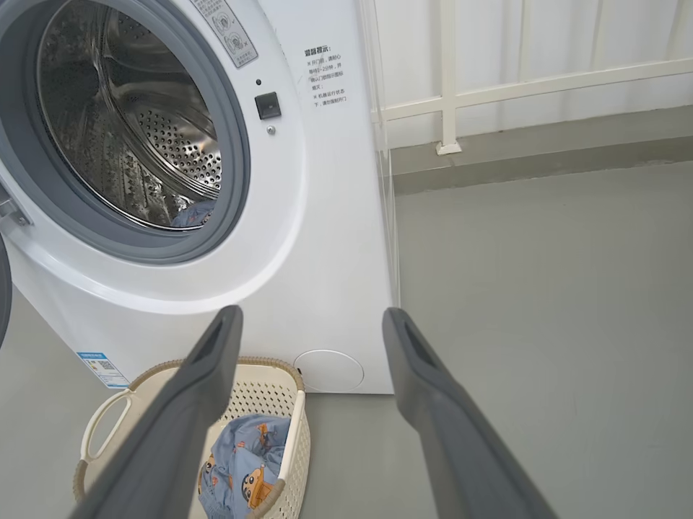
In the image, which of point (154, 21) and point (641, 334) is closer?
point (154, 21)

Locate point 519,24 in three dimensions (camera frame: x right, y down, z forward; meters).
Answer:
(0.436, -0.600, 0.956)

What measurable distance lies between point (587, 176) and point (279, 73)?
3.281 feet

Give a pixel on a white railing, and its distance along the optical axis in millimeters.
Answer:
(525, 78), 1025 millimeters

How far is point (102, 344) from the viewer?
0.559 m

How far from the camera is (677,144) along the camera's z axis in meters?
0.978

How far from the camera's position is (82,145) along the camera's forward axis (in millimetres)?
468

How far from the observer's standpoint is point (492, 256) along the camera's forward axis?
2.712 feet

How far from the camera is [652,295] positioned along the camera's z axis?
0.665 metres

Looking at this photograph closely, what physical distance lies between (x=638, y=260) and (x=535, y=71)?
1.918 ft

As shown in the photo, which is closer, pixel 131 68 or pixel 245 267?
pixel 245 267

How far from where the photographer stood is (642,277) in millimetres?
703

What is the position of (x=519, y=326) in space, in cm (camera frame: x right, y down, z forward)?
(29.2, 11.6, 65.6)

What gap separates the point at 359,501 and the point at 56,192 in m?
0.561

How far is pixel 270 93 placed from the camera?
321mm

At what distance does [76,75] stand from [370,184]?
18.22 inches

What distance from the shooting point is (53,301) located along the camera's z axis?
1.669ft
